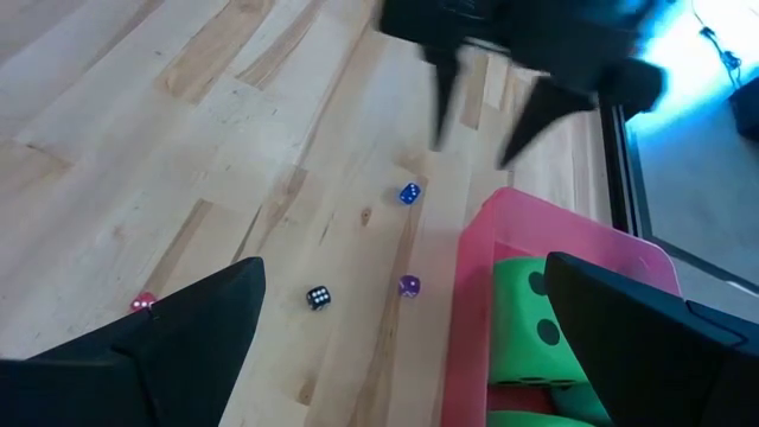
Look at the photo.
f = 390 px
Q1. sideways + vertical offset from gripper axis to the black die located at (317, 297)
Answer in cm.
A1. Left 5.4cm, down 9.8cm

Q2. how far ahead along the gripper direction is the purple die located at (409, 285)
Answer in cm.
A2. 17.3cm

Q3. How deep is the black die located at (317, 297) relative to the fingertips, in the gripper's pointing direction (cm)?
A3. 14.4cm

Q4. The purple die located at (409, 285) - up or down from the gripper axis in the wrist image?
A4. Down

